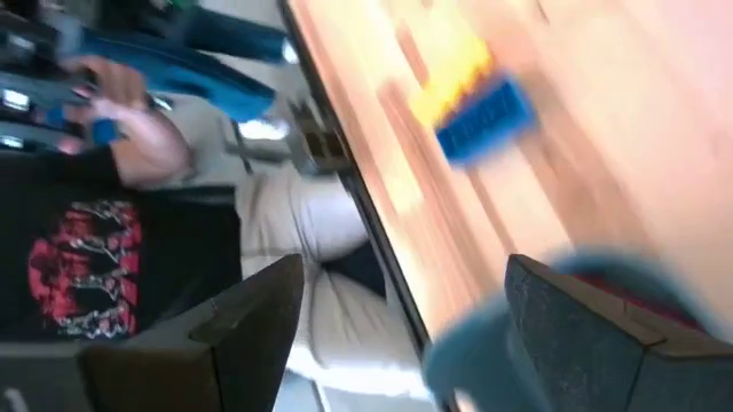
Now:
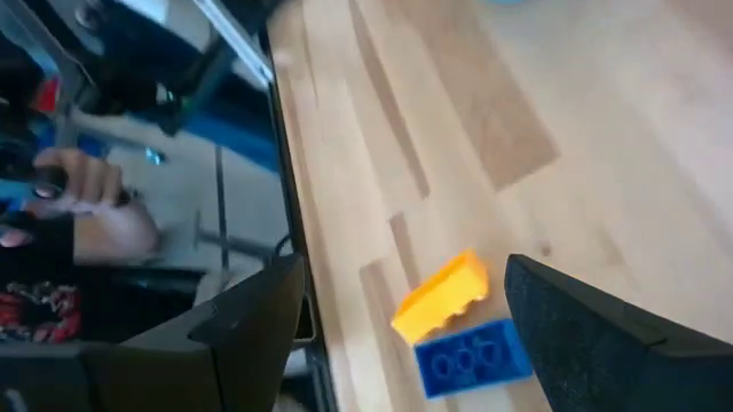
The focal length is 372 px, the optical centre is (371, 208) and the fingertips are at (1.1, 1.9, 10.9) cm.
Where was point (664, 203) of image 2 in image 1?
out of view
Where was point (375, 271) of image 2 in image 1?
[391, 92]
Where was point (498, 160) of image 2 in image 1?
out of view
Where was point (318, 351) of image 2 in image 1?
[355, 178]
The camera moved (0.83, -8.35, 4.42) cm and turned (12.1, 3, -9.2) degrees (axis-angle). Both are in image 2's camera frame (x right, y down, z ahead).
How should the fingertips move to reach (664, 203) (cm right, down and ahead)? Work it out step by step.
In image 1: out of view, so can't triangulate
Depth ≈ 19.1 cm
Right of the camera ≈ 15.2 cm
Down from the camera ≈ -0.3 cm
Offset = (right, down, depth) - fingertips = (15.2, -0.3, 19.1) - (1.1, 1.9, 10.9) = (14.1, -2.2, 8.2) cm
Would the fingertips close on that exact spot? no
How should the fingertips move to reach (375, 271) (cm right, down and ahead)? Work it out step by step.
In image 1: (391, 92)
Lens distortion: small
Corrected for the turn = (391, 92) rotated by (-12.1, -3, 9.2) degrees = (382, 177)
Disparity in y = 177 - 271 = -94 px
Pixels from centre = 177 - 208 = -31 px
Depth = (focal length * move down - pixels from centre * move ahead) / disparity = (372 * (-8.35) - (-31) * 4.42) / (-94) = (-3106.2 - (-137.02)) / (-94) = -2969.18 / (-94) = 31.6 cm
Right of the camera = (x - centre x) * depth / focal length = (375 - 371) * 31.6 / 372 = 0.3 cm
Down from the camera = (y - centre y) * depth / focal length = (271 - 208) * 31.6 / 372 = 5.4 cm
Offset = (right, down, depth) - fingertips = (0.3, 5.4, 31.6) - (1.1, 1.9, 10.9) = (-0.8, 3.5, 20.7) cm
Would the fingertips close on that exact spot? no
